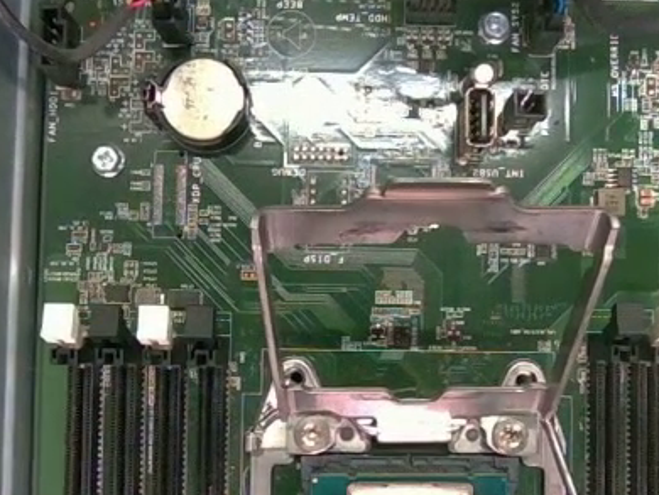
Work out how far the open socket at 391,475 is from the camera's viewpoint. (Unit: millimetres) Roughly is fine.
The depth is 149 mm.
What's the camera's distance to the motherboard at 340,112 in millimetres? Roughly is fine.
Approximately 170 mm.
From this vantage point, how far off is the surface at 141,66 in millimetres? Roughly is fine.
It's 173 mm away.
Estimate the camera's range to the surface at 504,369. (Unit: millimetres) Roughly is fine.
Around 160 mm.
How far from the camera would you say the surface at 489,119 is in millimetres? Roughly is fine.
Close to 156 mm.
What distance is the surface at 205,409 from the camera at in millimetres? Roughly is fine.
Maybe 159 mm.
